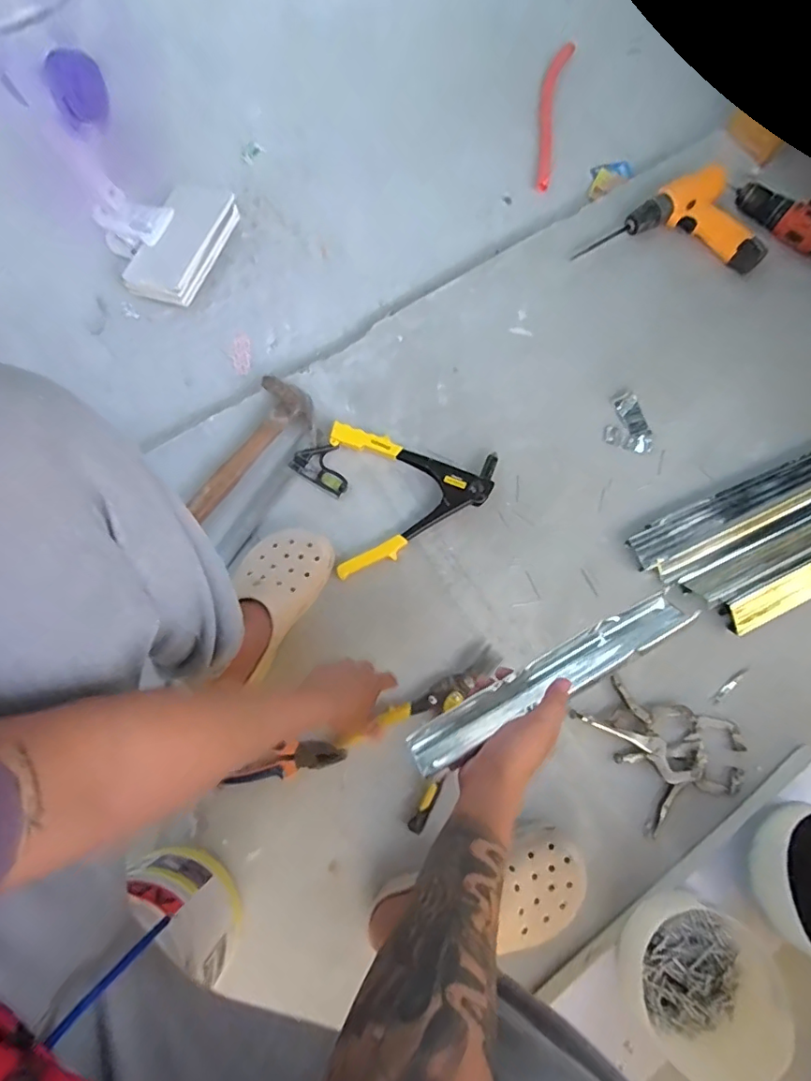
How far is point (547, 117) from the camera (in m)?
1.034
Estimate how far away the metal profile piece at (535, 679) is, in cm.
52.1
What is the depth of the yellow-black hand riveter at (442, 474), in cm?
77.6
